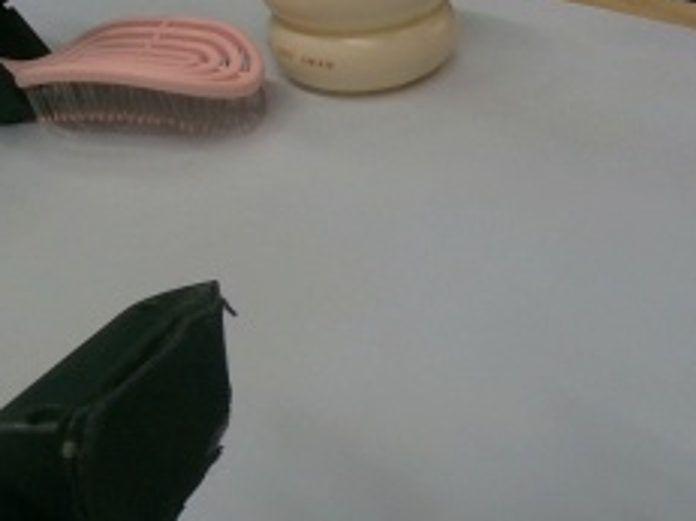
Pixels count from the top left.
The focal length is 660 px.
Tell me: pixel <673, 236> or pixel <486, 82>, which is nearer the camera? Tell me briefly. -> Pixel <673, 236> is nearer the lens.
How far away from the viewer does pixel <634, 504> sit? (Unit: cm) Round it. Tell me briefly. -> Roughly 16cm from the viewpoint.
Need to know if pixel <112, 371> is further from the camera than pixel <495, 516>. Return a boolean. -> False
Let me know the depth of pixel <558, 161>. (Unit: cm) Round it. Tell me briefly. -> Approximately 28cm.
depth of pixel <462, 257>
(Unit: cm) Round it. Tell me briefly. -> Roughly 24cm from the viewpoint.
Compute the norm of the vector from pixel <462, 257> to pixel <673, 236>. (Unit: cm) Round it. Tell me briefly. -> It's about 8cm.
